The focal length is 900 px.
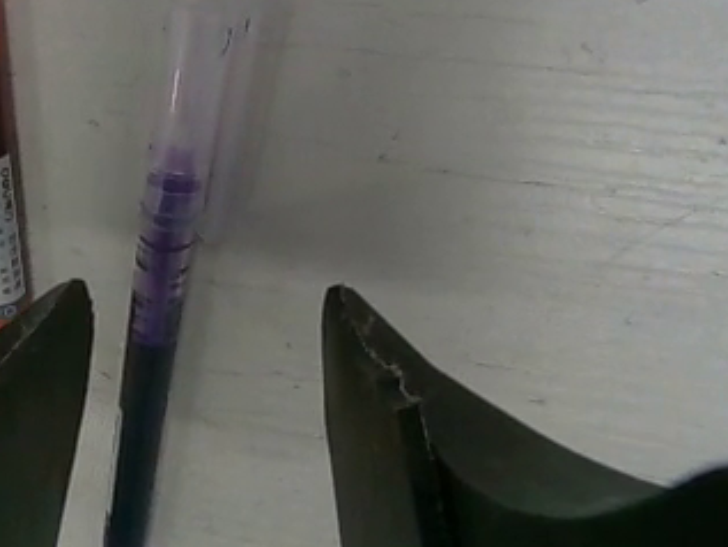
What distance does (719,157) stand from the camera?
0.146m

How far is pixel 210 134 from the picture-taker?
150 mm

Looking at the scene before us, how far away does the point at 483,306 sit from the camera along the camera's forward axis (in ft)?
0.536

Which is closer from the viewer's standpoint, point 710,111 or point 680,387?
point 710,111

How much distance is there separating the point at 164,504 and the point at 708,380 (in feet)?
0.367

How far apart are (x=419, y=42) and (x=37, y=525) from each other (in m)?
0.089

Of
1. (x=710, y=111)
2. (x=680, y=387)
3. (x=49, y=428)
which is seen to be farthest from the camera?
(x=680, y=387)

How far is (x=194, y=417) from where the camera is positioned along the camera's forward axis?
0.183 meters

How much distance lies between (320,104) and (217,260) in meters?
0.036

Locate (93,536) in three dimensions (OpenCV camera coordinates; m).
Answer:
(-0.062, 0.060, 0.204)

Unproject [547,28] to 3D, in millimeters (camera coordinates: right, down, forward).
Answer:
(27, -37, 137)

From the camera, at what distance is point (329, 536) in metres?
0.196

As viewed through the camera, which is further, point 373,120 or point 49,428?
point 373,120

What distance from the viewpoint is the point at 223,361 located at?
0.574 feet

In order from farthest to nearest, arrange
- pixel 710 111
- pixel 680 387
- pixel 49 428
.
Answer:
pixel 680 387 > pixel 710 111 > pixel 49 428

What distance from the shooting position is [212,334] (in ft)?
0.564

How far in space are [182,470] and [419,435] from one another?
0.367ft

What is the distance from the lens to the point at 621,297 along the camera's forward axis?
6.31 inches

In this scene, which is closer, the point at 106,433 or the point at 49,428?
the point at 49,428

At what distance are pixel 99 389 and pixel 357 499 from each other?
3.30 inches

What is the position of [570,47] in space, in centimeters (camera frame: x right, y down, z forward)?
(3.1, -3.4, 13.8)

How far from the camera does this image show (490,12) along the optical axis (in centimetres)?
13.7
